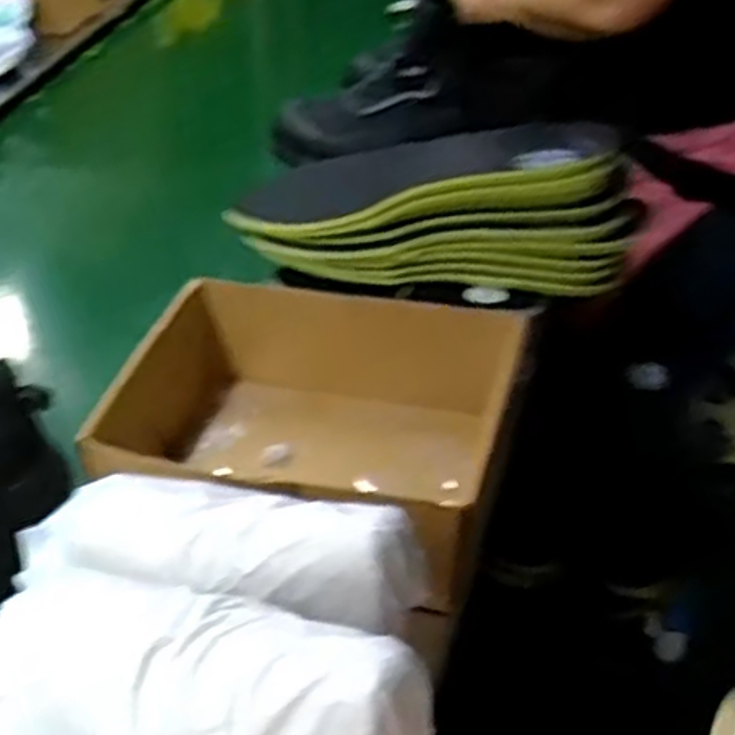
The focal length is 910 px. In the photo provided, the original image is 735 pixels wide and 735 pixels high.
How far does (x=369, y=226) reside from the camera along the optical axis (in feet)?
2.421

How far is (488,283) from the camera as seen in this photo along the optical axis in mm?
741

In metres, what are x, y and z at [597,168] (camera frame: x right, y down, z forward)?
(0.154, -0.130, 0.719)

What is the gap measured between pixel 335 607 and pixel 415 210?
0.370 meters

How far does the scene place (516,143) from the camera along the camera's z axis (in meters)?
0.806

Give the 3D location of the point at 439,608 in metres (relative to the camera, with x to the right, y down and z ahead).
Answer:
(0.047, 0.161, 0.593)

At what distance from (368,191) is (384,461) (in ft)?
0.829

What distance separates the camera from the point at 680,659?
0.931 meters

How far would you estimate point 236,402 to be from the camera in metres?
0.773

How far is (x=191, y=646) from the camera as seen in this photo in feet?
1.246

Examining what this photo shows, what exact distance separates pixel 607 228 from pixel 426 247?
12.7 centimetres

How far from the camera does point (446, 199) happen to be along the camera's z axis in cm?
71.9

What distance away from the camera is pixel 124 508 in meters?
0.500

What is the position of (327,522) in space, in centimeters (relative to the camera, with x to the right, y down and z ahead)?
(-2.1, 7.8, 44.6)

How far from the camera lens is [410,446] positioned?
0.729 metres
